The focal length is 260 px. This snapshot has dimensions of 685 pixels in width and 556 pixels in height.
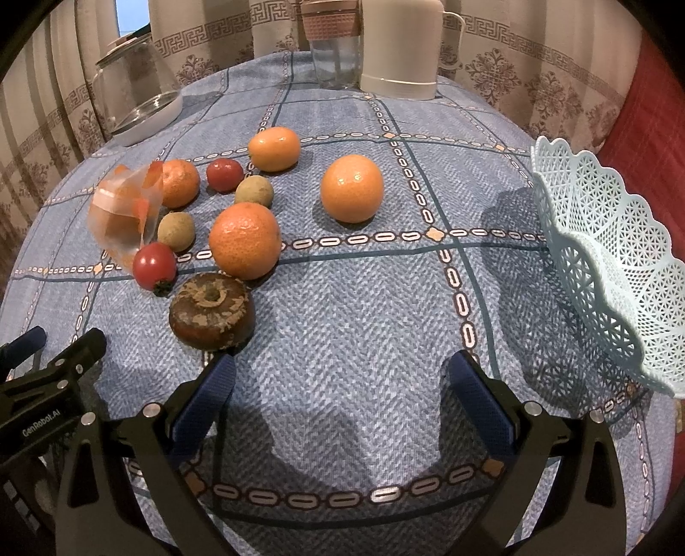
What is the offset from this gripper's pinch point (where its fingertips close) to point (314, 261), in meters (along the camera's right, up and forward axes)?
(-0.014, 0.046, 0.011)

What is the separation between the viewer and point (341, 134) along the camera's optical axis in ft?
0.72

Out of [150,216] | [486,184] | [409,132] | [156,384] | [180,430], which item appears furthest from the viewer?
[409,132]

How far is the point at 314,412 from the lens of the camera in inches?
3.80

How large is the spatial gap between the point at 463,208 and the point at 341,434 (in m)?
0.16

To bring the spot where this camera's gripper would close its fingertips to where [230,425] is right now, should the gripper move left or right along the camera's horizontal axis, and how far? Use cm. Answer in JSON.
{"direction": "left", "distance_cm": 4.7}

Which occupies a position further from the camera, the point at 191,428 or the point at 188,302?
the point at 188,302

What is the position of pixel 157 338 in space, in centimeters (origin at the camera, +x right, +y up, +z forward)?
(-9.9, -3.1, 11.6)

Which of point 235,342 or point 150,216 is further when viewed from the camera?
point 150,216

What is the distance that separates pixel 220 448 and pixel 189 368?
42 millimetres

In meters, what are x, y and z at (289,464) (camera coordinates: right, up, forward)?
(-0.019, -0.071, 0.082)

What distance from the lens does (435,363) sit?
4.20 inches

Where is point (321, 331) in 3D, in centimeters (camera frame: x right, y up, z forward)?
(-0.8, -2.3, 11.8)

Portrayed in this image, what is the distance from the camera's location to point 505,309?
118mm

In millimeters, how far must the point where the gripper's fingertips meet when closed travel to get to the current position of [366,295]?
32

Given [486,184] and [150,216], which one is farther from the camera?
[486,184]

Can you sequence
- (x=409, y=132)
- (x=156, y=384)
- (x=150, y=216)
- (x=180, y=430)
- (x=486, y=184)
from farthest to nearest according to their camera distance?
(x=409, y=132) > (x=486, y=184) > (x=150, y=216) > (x=156, y=384) > (x=180, y=430)

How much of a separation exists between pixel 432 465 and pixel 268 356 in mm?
85

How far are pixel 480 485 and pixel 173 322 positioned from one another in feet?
0.48

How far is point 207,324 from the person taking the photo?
0.318 feet

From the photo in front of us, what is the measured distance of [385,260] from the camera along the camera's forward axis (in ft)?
0.46

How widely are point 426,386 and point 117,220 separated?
8.00 inches

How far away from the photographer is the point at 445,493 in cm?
7.1

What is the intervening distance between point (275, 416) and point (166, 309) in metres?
0.09

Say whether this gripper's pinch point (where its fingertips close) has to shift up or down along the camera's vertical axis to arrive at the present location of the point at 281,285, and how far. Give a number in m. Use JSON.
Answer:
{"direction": "up", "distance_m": 0.034}

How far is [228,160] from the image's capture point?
0.17m

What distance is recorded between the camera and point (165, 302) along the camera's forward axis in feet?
0.42
